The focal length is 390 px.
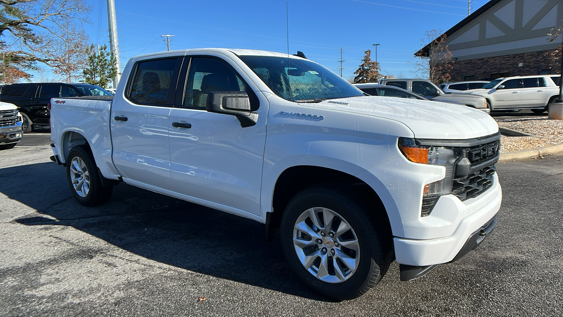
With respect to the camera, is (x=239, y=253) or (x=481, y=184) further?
(x=239, y=253)

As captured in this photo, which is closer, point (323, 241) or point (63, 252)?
point (323, 241)

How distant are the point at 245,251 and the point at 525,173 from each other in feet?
18.1

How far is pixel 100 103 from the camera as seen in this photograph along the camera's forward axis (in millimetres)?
4738

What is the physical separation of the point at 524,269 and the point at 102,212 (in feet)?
15.6

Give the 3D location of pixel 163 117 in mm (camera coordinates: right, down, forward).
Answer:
(-1193, -410, 3900)

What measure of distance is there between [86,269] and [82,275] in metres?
0.11

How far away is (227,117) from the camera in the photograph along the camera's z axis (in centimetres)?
337

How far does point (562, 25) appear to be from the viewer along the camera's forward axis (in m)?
15.2

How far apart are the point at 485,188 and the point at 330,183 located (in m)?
1.19

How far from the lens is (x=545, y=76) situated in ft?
56.7

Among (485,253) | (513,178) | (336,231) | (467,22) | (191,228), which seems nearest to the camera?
(336,231)

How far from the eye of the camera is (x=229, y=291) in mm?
3049

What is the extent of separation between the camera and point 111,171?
470 cm

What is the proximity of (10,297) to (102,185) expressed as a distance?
211 centimetres

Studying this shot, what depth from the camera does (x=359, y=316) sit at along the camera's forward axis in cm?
270

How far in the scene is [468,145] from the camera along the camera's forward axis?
2559 mm

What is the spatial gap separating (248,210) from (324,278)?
35.1 inches

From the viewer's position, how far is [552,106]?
13148 mm

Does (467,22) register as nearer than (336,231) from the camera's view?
No

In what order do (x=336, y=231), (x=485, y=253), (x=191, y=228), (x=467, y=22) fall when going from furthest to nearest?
1. (x=467, y=22)
2. (x=191, y=228)
3. (x=485, y=253)
4. (x=336, y=231)

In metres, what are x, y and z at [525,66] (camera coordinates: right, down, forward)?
(16.50, -6.22, 26.17)

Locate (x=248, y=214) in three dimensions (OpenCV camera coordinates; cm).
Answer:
(-28, 49, 338)
